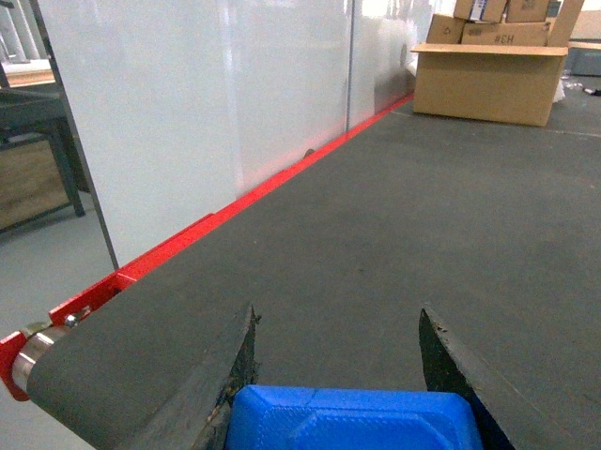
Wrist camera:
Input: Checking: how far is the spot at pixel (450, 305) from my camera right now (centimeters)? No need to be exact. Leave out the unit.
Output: 47
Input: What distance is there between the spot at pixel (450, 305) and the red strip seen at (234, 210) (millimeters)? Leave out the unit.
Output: 428
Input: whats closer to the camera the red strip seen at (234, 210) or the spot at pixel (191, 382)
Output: spot at pixel (191, 382)
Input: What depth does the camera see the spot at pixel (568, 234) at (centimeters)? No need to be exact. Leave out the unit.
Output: 63
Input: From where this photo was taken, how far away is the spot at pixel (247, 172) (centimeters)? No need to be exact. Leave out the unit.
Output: 80
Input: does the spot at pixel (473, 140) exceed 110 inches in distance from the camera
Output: No.
